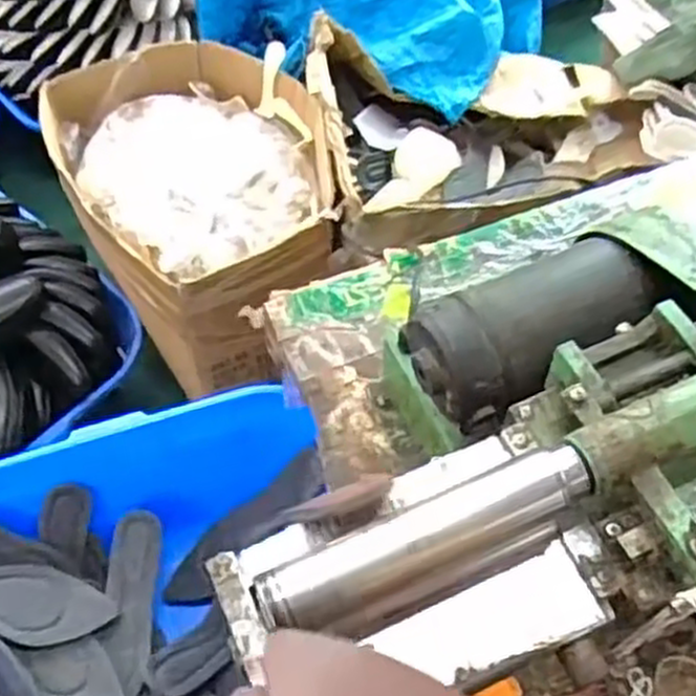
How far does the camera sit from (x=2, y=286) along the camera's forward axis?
49.51 inches

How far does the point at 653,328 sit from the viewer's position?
525 mm

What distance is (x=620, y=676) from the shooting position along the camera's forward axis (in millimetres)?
615

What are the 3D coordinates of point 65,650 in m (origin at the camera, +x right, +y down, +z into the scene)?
(-0.285, 0.305, 0.835)

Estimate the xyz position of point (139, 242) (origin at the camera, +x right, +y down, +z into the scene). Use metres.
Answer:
(-0.301, -0.152, 1.216)

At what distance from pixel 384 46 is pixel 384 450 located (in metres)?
0.865

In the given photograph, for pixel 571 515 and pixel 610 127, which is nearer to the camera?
pixel 571 515

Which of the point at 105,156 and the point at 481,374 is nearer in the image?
the point at 481,374

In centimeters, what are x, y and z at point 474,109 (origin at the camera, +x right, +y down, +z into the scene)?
(21.7, -41.0, 145.1)

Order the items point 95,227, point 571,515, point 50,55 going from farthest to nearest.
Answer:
point 50,55, point 95,227, point 571,515

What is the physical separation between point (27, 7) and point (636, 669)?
57.05 inches

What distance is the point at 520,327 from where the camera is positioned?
566mm

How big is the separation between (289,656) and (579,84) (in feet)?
4.579

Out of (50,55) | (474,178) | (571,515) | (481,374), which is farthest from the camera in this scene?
(50,55)

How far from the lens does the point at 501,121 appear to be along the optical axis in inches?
56.39

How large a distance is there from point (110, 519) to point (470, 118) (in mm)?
929

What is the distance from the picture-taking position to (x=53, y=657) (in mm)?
829

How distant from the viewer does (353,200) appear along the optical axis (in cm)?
114.3

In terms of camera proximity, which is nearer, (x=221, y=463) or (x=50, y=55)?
(x=221, y=463)

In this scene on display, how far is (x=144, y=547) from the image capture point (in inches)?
35.19

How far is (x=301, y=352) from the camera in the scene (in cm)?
77.9

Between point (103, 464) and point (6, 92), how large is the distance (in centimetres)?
103.0

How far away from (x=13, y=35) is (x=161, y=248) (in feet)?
2.126
